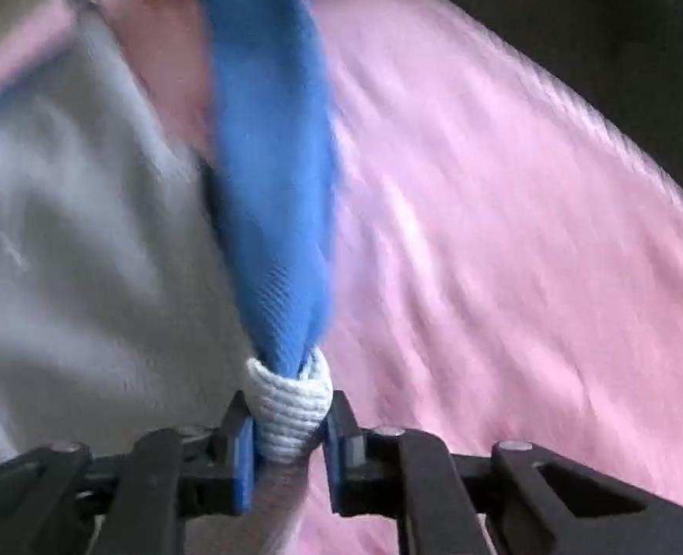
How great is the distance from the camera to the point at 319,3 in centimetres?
31.5

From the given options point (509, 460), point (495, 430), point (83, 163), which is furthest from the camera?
point (83, 163)

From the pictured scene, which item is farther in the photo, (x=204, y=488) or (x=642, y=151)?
(x=642, y=151)

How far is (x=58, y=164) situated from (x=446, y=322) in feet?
0.82

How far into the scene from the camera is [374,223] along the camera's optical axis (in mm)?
232

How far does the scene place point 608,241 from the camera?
196 millimetres

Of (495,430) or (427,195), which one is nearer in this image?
(495,430)

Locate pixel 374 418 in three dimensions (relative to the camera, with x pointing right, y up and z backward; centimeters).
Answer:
(1.2, -4.8, -19.5)

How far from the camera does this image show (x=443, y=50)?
10.48 inches

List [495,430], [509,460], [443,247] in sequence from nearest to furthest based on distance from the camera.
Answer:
[509,460], [495,430], [443,247]

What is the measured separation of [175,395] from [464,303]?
0.377 ft

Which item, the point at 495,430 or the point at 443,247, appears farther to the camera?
the point at 443,247

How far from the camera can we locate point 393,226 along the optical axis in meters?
0.23

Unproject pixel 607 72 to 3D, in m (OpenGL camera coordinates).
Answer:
(0.122, 0.091, -0.230)

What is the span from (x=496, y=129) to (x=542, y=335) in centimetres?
9.4

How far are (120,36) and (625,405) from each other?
40.9cm

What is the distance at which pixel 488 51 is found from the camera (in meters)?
0.26

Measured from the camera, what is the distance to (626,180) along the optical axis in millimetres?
203

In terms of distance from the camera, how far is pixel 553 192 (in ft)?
0.70

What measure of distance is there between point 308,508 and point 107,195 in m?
0.19

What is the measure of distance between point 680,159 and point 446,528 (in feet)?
0.65

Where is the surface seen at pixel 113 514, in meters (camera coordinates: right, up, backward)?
(-0.029, -0.031, -0.066)

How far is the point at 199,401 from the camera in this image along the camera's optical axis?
8.30 inches
